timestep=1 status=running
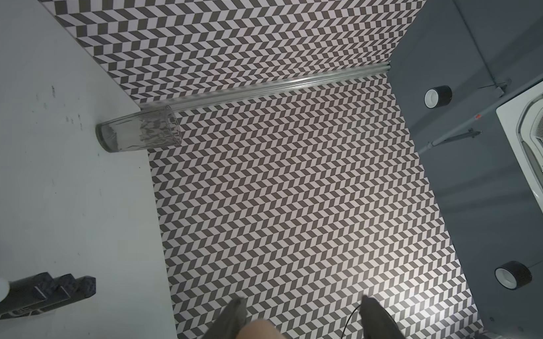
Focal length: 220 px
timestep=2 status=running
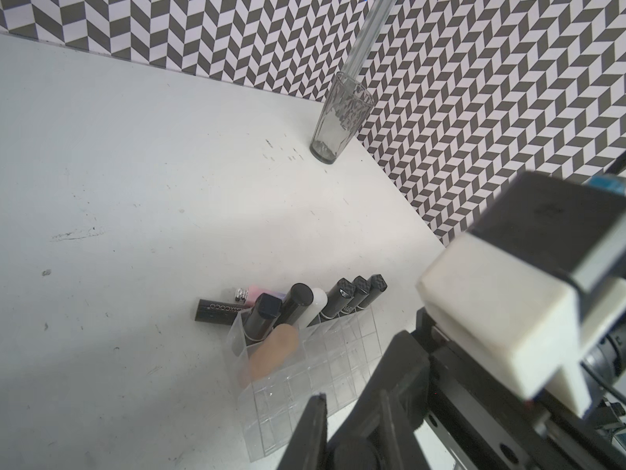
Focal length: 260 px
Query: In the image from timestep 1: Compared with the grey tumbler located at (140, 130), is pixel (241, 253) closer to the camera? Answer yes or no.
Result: No
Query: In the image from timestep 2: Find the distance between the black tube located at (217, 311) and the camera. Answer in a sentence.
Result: Seen from the camera, the black tube located at (217, 311) lies at a depth of 26.9 centimetres.
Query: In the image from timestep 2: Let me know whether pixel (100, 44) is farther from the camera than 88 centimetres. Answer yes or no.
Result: No
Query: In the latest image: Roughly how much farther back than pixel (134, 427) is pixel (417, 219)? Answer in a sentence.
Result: Behind pixel (134, 427), at a greater camera distance, sits pixel (417, 219), by 43.9 centimetres.
